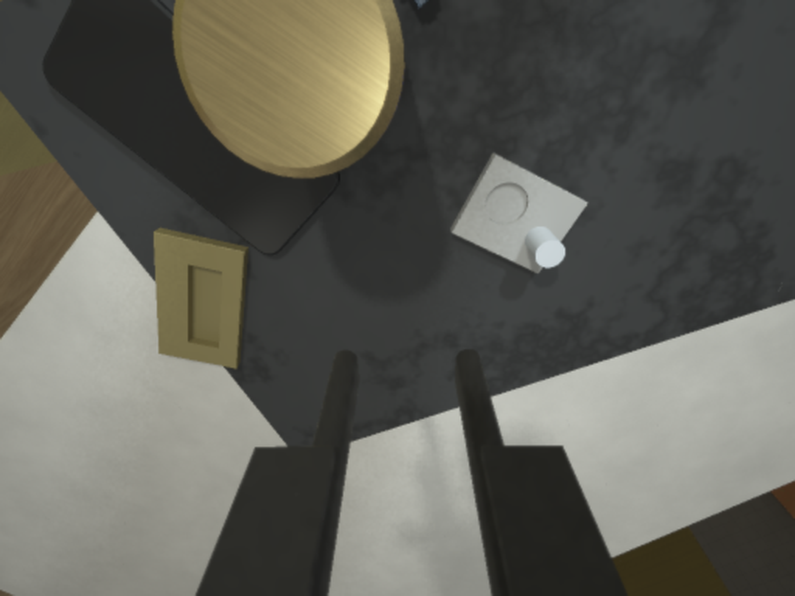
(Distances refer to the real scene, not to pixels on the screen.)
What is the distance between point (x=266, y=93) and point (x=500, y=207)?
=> roughly 16.8 cm
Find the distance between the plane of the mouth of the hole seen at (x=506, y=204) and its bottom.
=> roughly 0.3 cm
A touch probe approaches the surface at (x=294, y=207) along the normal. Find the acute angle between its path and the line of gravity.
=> roughly 0°
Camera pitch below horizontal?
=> roughly 62°
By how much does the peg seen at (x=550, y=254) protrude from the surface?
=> roughly 2.4 cm
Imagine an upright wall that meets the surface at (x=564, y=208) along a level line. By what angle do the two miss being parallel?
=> roughly 90°
